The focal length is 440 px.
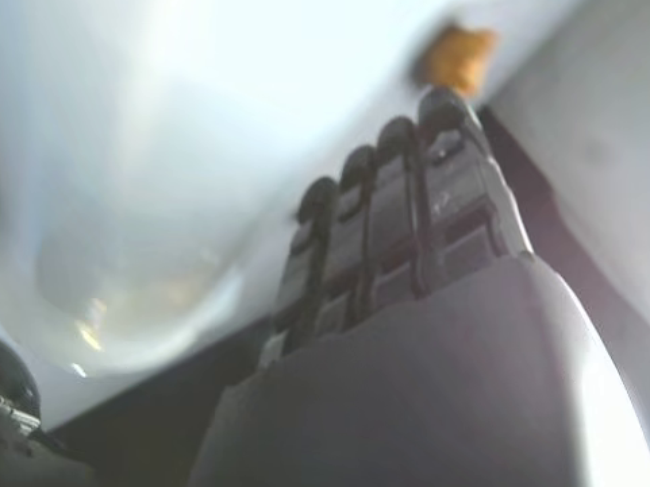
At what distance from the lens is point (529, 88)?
1.382 feet

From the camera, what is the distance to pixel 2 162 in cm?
12.0

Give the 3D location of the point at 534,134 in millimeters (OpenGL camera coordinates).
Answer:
(211, 110, -441)

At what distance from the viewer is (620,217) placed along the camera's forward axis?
423 millimetres

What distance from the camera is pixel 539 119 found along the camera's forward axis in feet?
1.41

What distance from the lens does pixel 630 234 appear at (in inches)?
16.72

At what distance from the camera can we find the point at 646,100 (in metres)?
0.36

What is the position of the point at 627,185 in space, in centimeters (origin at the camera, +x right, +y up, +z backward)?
(28.1, 5.4, -40.4)

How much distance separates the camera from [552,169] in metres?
0.45

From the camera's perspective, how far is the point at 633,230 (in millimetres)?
420

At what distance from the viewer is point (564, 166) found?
435mm
